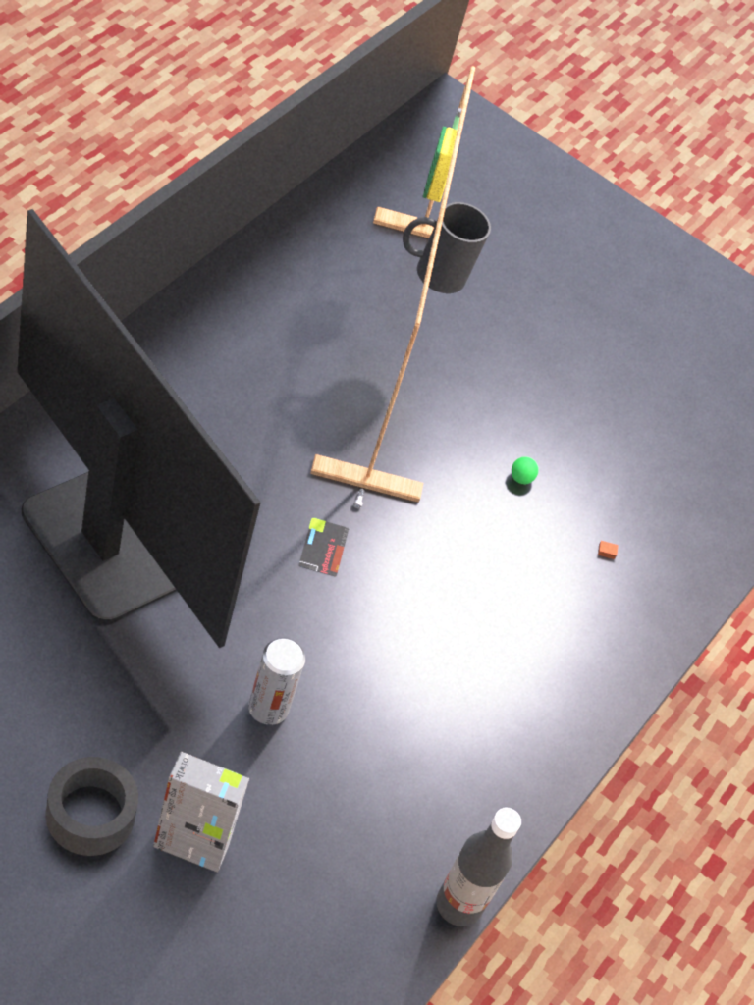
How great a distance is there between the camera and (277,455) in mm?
2562

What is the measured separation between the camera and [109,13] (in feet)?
14.691

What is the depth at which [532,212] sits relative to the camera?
2.966 meters

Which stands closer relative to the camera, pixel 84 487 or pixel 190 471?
pixel 190 471

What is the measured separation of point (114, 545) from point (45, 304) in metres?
0.330

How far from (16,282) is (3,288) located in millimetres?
33

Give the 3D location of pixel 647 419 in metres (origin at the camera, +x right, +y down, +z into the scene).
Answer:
(0.413, -0.127, 2.746)

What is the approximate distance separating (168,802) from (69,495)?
21.20 inches

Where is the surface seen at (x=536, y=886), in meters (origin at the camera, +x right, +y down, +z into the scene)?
(0.292, 0.704, 3.299)

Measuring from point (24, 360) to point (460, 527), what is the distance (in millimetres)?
649

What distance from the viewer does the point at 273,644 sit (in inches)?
87.31

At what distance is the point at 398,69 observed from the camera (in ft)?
9.662

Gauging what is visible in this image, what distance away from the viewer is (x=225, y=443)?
100.67 inches

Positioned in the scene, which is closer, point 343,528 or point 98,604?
point 98,604

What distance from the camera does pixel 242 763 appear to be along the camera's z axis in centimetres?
226.4

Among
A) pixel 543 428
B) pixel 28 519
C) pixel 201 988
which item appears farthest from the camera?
pixel 543 428

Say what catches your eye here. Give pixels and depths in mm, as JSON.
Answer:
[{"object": "block", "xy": [608, 550], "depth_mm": 2568}, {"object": "can", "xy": [276, 681], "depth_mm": 2214}]

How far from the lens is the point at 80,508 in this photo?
242.9cm
